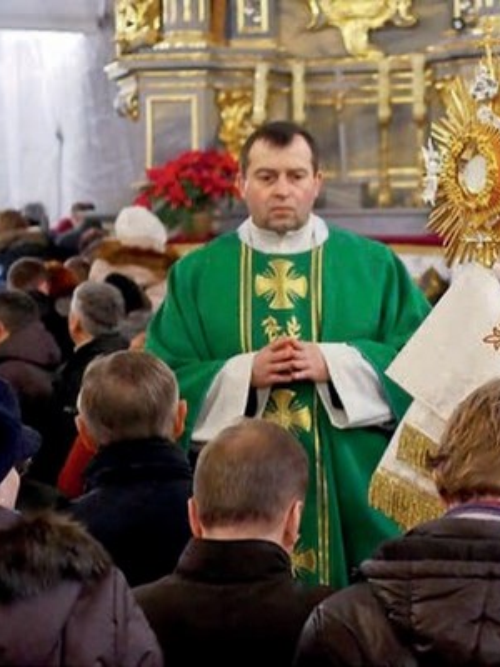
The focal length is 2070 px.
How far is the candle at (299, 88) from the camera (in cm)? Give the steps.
Endpoints: (298, 60), (299, 123)
Actual size ≈ 36.5 cm
Size in the image = √((299 - 298)² + (123 - 60)²) = 63 px
Depth = focal length · actual size / size in the image = 2070 · 36.5 / 63 = 1199.3 cm
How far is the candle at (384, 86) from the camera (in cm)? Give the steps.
Endpoints: (384, 57), (384, 124)
Actual size ≈ 38.3 cm
Size in the image = 124 - 57 = 67 px
Depth = focal length · actual size / size in the image = 2070 · 38.3 / 67 = 1183.3 cm
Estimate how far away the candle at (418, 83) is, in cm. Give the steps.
Endpoints: (417, 53), (420, 121)
Actual size ≈ 38.3 cm
Size in the image = √((420 - 417)² + (121 - 53)²) = 68 px
Depth = focal length · actual size / size in the image = 2070 · 38.3 / 68 = 1165.9 cm
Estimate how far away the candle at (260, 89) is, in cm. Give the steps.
Endpoints: (262, 62), (259, 124)
Actual size ≈ 35.5 cm
Size in the image = √((262 - 259)² + (124 - 62)²) = 62 px
Depth = focal length · actual size / size in the image = 2070 · 35.5 / 62 = 1185.2 cm
